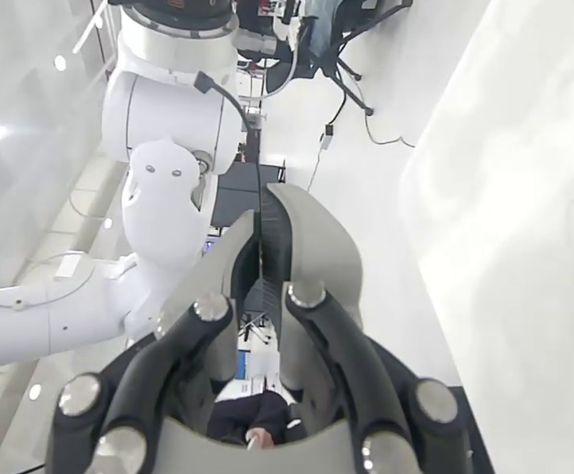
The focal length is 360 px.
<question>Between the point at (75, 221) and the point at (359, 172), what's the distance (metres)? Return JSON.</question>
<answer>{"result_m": 4.88}</answer>
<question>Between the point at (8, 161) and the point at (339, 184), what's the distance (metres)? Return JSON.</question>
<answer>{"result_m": 4.69}</answer>
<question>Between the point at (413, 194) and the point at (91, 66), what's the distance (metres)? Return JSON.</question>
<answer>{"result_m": 7.03}</answer>
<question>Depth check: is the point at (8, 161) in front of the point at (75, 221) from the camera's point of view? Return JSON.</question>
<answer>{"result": true}</answer>
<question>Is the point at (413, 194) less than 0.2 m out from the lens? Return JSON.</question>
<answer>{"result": false}</answer>
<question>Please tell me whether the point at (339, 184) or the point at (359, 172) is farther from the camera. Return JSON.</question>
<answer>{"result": "point at (339, 184)"}</answer>
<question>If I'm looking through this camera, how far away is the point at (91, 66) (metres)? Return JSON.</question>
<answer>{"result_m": 5.69}</answer>
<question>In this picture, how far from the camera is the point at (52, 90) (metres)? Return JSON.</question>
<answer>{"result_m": 5.18}</answer>
